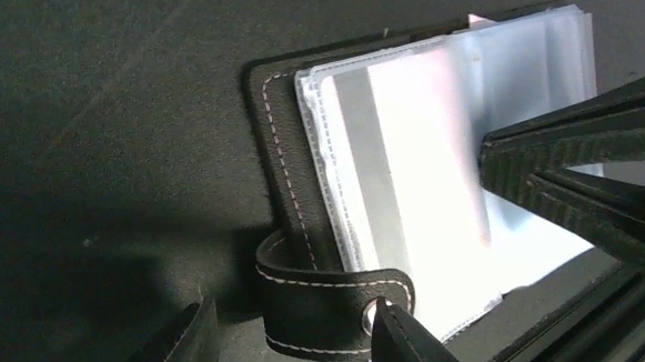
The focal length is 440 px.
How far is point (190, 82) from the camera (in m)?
0.103
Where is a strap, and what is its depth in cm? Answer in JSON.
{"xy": [315, 311], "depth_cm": 9.8}
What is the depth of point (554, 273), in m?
0.190
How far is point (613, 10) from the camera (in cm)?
21.3
